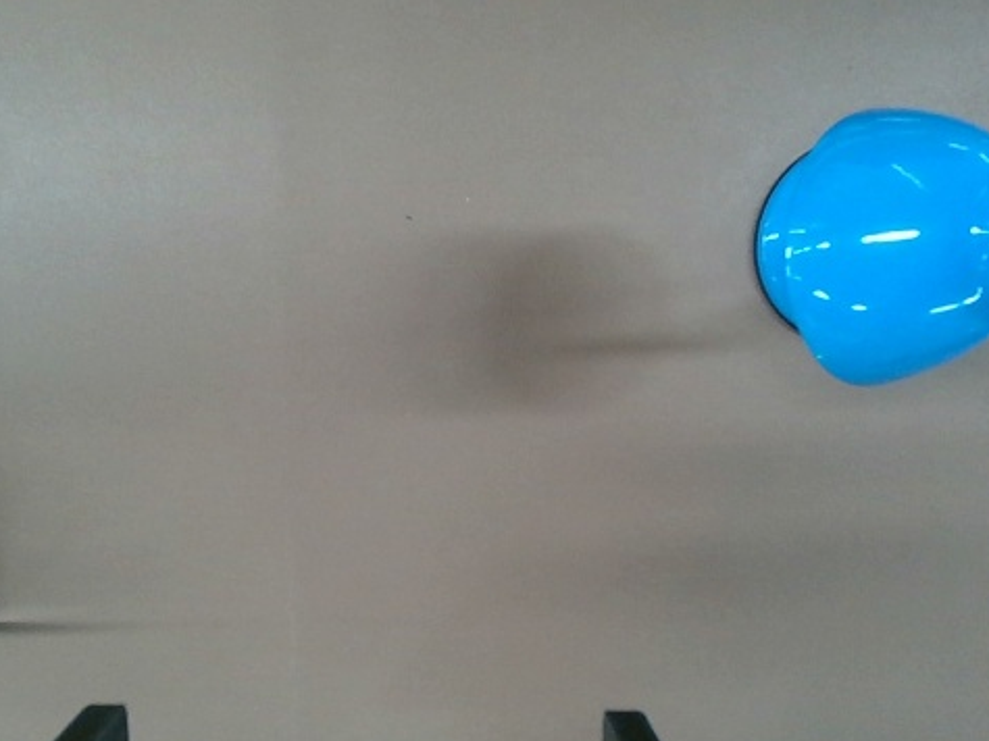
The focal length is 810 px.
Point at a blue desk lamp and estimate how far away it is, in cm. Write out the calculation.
Pixel: (908, 234)
Edges: (921, 113), (921, 369)
Span in the image = 369 − 113 = 256 px
Real span ≈ 9.8 cm
Distance from the camera = focal length × real span ÷ span in the image = 810 × 9.8 ÷ 256 = 31.0 cm
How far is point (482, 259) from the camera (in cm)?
55.5
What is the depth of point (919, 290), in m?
0.302
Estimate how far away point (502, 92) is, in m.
0.533
